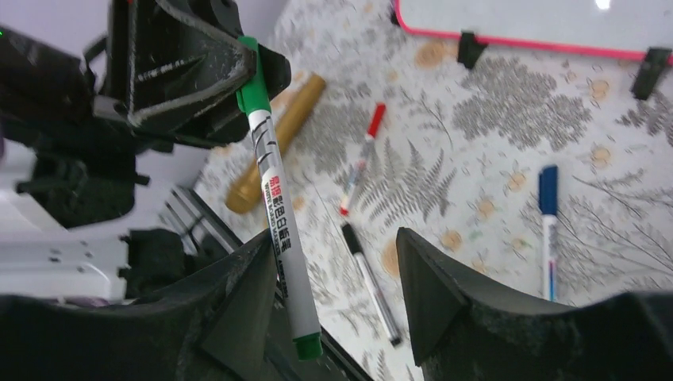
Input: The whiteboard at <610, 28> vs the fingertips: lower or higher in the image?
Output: higher
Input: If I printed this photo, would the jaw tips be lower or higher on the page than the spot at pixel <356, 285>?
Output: higher
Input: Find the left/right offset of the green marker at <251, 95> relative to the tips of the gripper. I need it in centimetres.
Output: left 3.7 cm
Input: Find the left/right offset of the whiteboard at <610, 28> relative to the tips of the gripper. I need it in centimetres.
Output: right 20.3 cm
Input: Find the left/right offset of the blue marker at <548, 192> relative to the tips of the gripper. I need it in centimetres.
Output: right 16.8 cm
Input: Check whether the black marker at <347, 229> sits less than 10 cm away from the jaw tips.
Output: no
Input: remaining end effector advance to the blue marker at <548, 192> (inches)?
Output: approx. 3.7 in
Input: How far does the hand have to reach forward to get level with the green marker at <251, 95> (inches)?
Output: approx. 1.7 in
